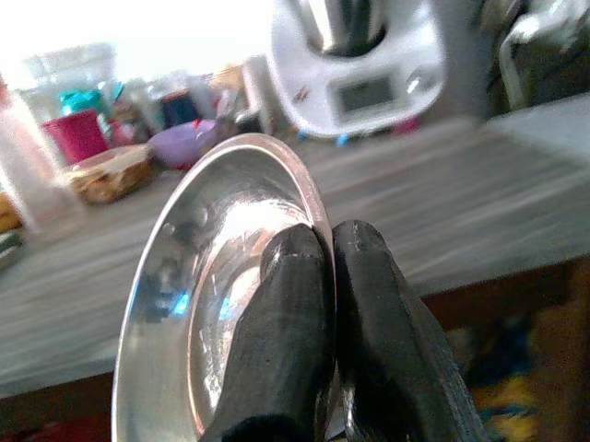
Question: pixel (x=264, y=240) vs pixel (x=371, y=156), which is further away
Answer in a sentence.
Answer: The farther one is pixel (x=371, y=156).

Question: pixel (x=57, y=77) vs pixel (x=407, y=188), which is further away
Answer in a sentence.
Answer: The farther one is pixel (x=57, y=77).

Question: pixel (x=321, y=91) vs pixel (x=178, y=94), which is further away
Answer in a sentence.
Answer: The farther one is pixel (x=178, y=94).

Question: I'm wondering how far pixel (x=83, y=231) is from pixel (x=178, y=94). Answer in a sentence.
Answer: I get 395mm.

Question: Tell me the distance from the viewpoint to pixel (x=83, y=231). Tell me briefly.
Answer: Roughly 555mm.

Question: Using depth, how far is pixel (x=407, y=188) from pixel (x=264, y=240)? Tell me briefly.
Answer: Roughly 271mm in a straight line.

